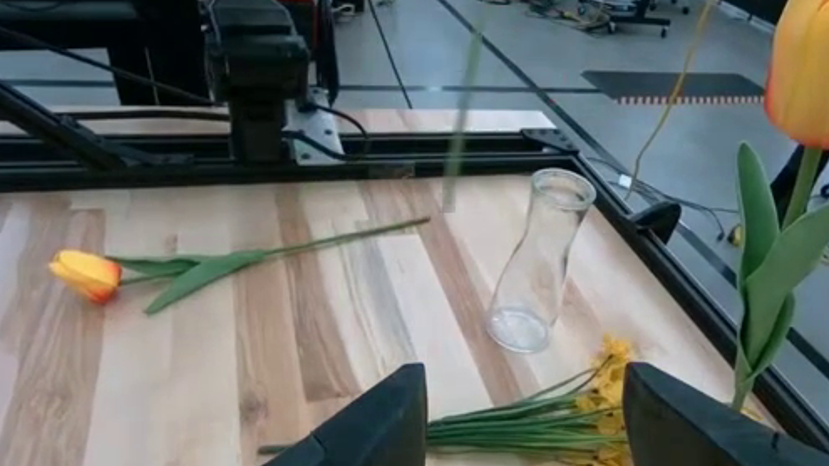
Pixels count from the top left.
**Question:** Give me the depth of the yellow-orange tulip at pixel (x=87, y=270).
A: 9 in
B: 26 in
C: 16 in
**Answer:** C

**Question:** Give the along-axis distance from the fingertip plane to the leaf at pixel (x=213, y=269).
A: 13 in
B: 26 in
**Answer:** A

**Question:** Operator question: is the leaf at pixel (x=213, y=269) to the gripper's left in this view?
A: No
B: Yes
**Answer:** B

**Question:** The yellow-orange tulip at pixel (x=87, y=270) is on the left or the right of the end effector?
A: right
B: left
**Answer:** B

